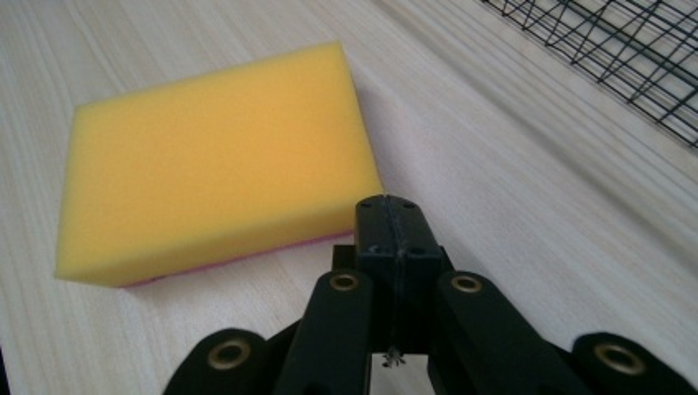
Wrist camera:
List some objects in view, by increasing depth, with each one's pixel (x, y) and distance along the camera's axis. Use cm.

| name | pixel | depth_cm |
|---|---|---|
| yellow sponge | [267, 153] | 12.0 |
| black wire mesh basket | [644, 53] | 14.7 |

